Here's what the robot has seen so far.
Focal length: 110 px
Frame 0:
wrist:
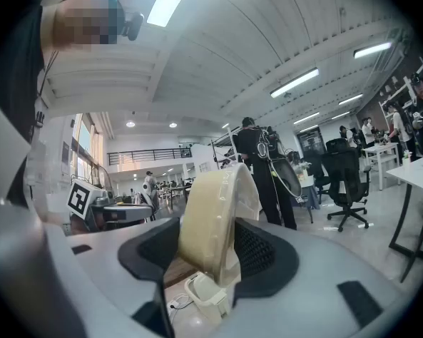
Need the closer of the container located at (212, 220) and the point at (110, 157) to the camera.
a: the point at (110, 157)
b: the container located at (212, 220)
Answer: b
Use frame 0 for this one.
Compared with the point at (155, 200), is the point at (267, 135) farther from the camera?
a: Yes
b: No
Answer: b
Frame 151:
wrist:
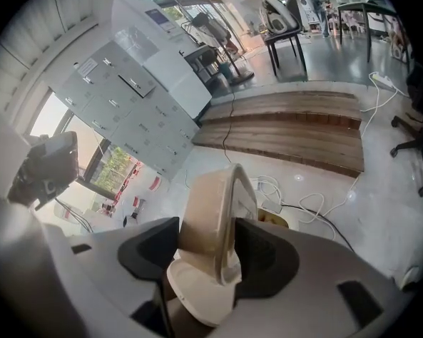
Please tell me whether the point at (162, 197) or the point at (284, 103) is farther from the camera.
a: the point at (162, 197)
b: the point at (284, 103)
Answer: a
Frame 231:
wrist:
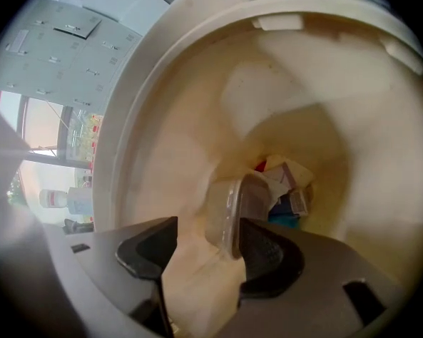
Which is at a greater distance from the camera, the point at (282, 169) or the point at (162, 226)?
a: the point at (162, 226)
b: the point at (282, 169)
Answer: b
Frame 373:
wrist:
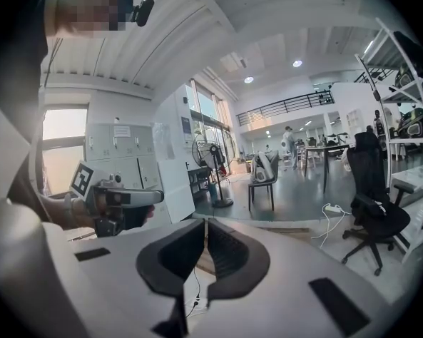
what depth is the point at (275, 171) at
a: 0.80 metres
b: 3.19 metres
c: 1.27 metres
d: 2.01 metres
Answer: c
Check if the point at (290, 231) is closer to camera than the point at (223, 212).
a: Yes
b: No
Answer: a
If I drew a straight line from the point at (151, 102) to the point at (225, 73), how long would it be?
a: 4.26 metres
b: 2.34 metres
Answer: a
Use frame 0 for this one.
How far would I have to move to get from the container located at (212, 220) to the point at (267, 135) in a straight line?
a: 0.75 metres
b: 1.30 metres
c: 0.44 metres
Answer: b
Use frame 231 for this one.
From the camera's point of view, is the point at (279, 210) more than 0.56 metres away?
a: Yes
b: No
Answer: b
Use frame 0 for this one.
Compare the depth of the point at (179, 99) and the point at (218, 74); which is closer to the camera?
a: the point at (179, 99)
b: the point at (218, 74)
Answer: b
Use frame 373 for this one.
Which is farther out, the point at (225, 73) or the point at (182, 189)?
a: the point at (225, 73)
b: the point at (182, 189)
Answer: a
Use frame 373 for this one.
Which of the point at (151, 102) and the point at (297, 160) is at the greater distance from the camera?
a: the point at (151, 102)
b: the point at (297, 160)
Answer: b
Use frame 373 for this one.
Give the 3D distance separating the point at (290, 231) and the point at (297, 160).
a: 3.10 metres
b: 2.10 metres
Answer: a
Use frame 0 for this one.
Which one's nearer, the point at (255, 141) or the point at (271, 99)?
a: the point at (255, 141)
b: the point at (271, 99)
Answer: a
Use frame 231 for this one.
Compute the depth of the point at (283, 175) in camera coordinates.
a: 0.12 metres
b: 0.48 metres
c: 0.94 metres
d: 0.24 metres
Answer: d
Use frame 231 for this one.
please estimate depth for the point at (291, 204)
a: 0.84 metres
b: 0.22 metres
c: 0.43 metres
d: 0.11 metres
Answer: b
